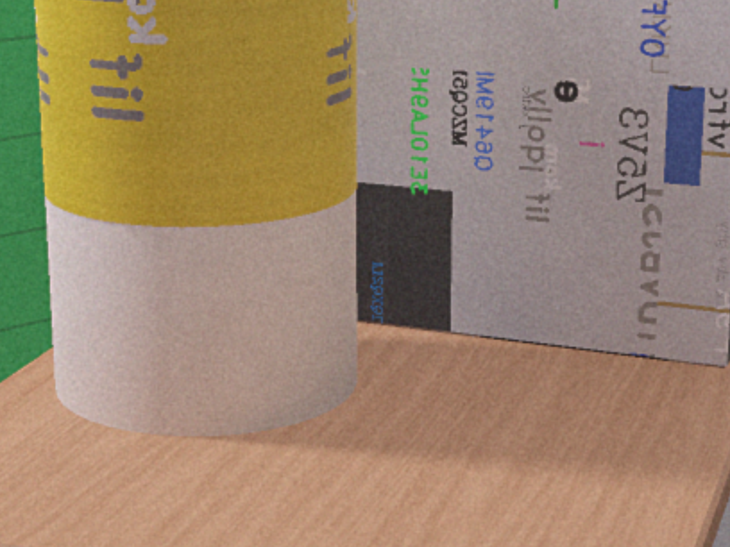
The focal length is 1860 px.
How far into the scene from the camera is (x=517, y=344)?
0.393 m

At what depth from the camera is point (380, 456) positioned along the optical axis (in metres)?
0.334

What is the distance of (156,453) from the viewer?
33.5 cm

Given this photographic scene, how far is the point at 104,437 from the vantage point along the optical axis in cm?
34.2

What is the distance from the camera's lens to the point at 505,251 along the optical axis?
0.389 meters

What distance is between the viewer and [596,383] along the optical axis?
37.0 centimetres

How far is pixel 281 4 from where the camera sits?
325mm

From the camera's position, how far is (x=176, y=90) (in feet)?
1.062
